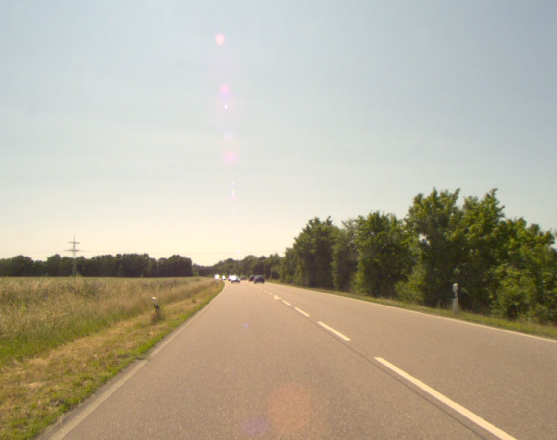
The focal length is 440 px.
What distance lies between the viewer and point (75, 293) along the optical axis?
16.3 meters

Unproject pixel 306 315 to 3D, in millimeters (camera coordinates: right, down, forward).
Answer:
(1036, 3726, 16732)

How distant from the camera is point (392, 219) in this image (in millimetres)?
31878

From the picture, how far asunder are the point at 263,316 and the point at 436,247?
8.91 m

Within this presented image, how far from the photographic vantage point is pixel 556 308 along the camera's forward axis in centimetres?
1338

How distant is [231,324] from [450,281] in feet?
37.5

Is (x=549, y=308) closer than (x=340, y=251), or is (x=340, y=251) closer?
(x=549, y=308)

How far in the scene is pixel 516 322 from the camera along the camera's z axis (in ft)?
47.7

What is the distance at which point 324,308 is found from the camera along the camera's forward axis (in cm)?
1980

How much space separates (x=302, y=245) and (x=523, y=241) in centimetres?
3082

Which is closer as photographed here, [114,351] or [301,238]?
[114,351]

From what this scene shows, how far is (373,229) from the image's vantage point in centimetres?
2920

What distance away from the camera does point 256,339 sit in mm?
10834

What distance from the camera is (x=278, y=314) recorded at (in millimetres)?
17104

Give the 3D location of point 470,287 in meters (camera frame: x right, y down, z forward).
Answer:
(7.43, 2.73, 17.61)

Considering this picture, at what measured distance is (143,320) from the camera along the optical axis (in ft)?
53.6

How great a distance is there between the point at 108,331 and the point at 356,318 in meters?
8.30

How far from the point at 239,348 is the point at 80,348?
397 cm

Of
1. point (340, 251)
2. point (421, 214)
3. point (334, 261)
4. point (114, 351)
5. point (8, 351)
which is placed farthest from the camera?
point (334, 261)

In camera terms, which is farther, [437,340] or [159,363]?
[437,340]

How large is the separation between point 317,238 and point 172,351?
120 feet

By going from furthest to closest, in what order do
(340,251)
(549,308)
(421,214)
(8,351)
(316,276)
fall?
(316,276)
(340,251)
(421,214)
(549,308)
(8,351)

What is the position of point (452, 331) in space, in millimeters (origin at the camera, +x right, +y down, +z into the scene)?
(4512, 2961, 11579)
